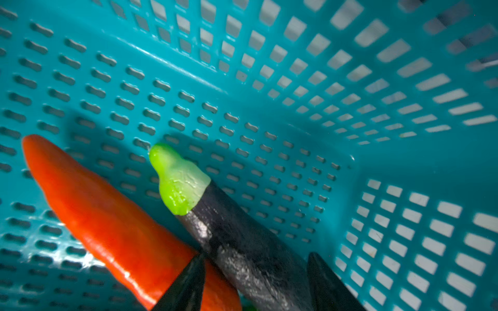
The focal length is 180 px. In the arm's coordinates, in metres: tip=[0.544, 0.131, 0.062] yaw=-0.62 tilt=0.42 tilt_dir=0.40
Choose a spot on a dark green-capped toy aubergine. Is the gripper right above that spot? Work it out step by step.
Dark green-capped toy aubergine: at (228, 228)
Going straight down, the gripper lands at: (251, 263)
Offset right in the picture ≈ -0.011 m
Offset up in the picture ≈ 0.017 m
Picture right, in the arm's axes = (cos(yaw), sin(yaw)) = (cos(-0.62), sin(-0.62)) = (0.814, -0.581)
Picture up, in the arm's axes = (-sin(yaw), cos(yaw)) = (0.581, 0.814)
Move = offset right · picture right + offset up · picture up = -0.011 · (0.814, -0.581) + 0.017 · (0.581, 0.814) = (0.001, 0.020) m
Goal = tip + move = (0.544, 0.131) + (0.001, 0.020) = (0.545, 0.151) m
Length of the move = √(0.001² + 0.020²) = 0.02002 m
Lined up (within 0.02 m)? 0.02002 ≥ 0.02, so no
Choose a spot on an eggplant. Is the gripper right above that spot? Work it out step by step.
Eggplant: at (243, 248)
Going straight down, the gripper lands at: (251, 263)
Offset right in the picture ≈ -0.004 m
Offset up in the picture ≈ 0.007 m
Picture right, in the arm's axes = (cos(yaw), sin(yaw)) = (cos(-0.62), sin(-0.62)) = (0.814, -0.581)
Picture up, in the arm's axes = (-sin(yaw), cos(yaw)) = (0.581, 0.814)
Move = offset right · picture right + offset up · picture up = -0.004 · (0.814, -0.581) + 0.007 · (0.581, 0.814) = (0.001, 0.008) m
Goal = tip + move = (0.544, 0.131) + (0.001, 0.008) = (0.545, 0.139) m
Length of the move = √(0.001² + 0.008²) = 0.008 m
Lined up (within 0.02 m)? 0.008 < 0.02, so yes
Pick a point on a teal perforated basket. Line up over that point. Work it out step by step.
Teal perforated basket: at (269, 68)
Going straight down, the gripper lands at: (251, 263)
Offset right in the picture ≈ 0.012 m
Offset up in the picture ≈ 0.097 m
Picture right, in the arm's axes = (cos(yaw), sin(yaw)) = (cos(-0.62), sin(-0.62)) = (0.814, -0.581)
Picture up, in the arm's axes = (-sin(yaw), cos(yaw)) = (0.581, 0.814)
Move = offset right · picture right + offset up · picture up = 0.012 · (0.814, -0.581) + 0.097 · (0.581, 0.814) = (0.066, 0.072) m
Goal = tip + move = (0.544, 0.131) + (0.066, 0.072) = (0.610, 0.203) m
Length of the move = √(0.066² + 0.072²) = 0.098 m
Lined up already (within 0.02 m)? 0.098 ≥ 0.02, so no
